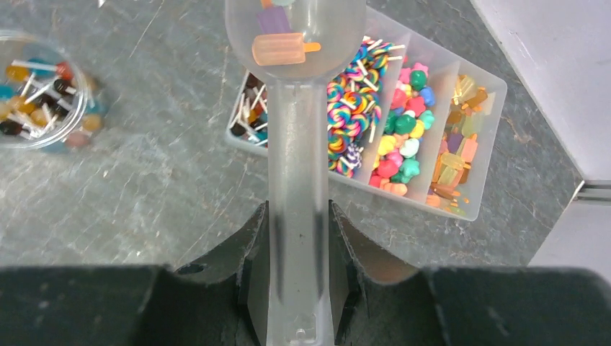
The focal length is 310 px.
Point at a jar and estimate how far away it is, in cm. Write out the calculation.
Pixel: (52, 111)
Edges: (52, 45), (52, 151)
Size in pixels = 151 - 45 = 106 px
Physical size: about 9.4 cm
Distance = focal length * physical size / size in pixels = 310 * 9.4 / 106 = 27.5 cm
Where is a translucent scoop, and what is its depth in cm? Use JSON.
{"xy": [327, 21], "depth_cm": 11.9}
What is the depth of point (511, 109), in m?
0.443
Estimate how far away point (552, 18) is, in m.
0.390
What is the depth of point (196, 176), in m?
0.309
